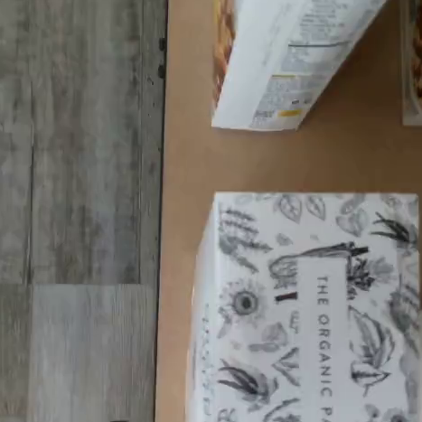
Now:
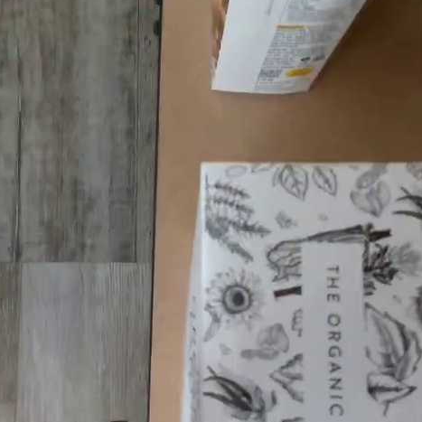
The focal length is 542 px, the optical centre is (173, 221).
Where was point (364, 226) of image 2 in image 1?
[347, 244]
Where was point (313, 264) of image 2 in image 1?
[306, 274]
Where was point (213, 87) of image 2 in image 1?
[212, 124]
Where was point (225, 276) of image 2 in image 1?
[235, 284]
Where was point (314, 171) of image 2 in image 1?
[307, 199]
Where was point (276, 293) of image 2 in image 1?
[277, 298]
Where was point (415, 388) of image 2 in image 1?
[389, 373]
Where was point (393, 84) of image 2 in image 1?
[373, 123]
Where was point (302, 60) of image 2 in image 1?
[292, 102]
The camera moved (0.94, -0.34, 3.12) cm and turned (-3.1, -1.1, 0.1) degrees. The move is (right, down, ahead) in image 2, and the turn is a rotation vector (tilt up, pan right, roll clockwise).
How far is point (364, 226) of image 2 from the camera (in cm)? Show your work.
Match in image 1: (347, 244)
Lens distortion: small
With the camera's turn undone = (347, 244) rotated by (3.1, 1.1, -0.1) degrees = (358, 214)
Disparity in y = 214 − 226 = -12 px
Pixels from centre = 214 − 221 = -7 px
Depth = (focal length × move down − pixels from centre × move ahead) ÷ disparity = (542 × (-0.34) − (-7) × 3.12) ÷ (-12) = (-184.28 − (-21.84)) ÷ (-12) = -162.44 ÷ (-12) = 13.5 cm
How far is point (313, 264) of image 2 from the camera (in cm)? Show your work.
Match in image 1: (306, 274)
Lens distortion: small
With the camera's turn undone = (306, 274) rotated by (3.1, 1.1, -0.1) degrees = (317, 244)
Disparity in y = 244 − 264 = -20 px
Pixels from centre = 244 − 221 = 23 px
Depth = (focal length × move down − pixels from centre × move ahead) ÷ disparity = (542 × (-0.34) − 23 × 3.12) ÷ (-20) = (-184.28 − 71.76) ÷ (-20) = -256.04 ÷ (-20) = 12.8 cm
